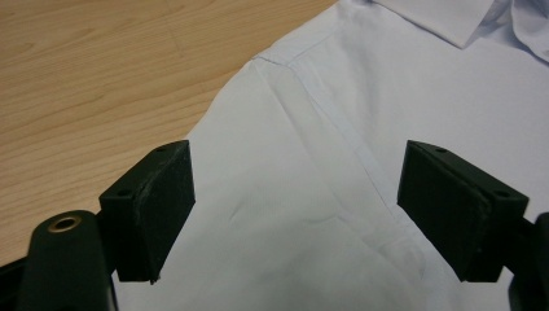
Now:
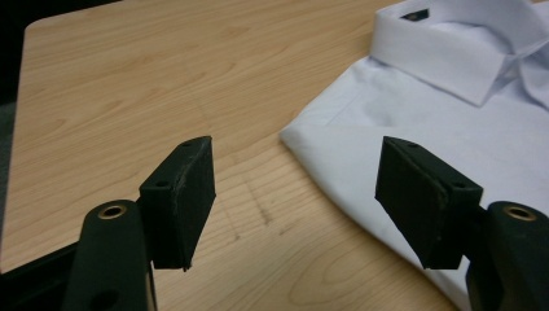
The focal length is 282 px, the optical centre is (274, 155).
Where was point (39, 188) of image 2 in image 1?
[2, 106]
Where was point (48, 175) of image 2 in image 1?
[12, 94]
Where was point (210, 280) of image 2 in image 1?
hidden
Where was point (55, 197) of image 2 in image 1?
[17, 115]
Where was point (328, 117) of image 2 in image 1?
[303, 51]
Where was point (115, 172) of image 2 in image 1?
[81, 95]
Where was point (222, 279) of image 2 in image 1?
hidden
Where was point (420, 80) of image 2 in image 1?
[405, 20]
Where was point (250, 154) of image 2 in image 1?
[219, 84]
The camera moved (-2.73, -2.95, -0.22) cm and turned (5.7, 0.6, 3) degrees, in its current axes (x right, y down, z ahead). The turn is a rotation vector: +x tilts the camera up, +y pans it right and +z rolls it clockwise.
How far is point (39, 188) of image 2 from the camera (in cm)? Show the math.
In image 1: (2, 106)
Lens distortion: small
Corrected for the turn = (2, 106) rotated by (-5.7, -0.6, -3) degrees = (-3, 148)
Disparity in x = -3 - 39 = -42 px
Pixels from centre = -3 - 274 = -277 px
Depth = (focal length * move right - pixels from centre * move ahead) / disparity = (282 * (-2.73) - (-277) * (-0.22)) / (-42) = (-769.86 - 60.94) / (-42) = -830.8 / (-42) = 19.8 cm
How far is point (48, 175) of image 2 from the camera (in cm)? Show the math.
In image 1: (12, 94)
Lens distortion: small
Corrected for the turn = (12, 94) rotated by (-5.7, -0.6, -3) degrees = (8, 136)
Disparity in x = 8 - 48 = -40 px
Pixels from centre = 8 - 274 = -266 px
Depth = (focal length * move right - pixels from centre * move ahead) / disparity = (282 * (-2.73) - (-266) * (-0.22)) / (-40) = (-769.86 - 58.52) / (-40) = -828.38 / (-40) = 20.7 cm
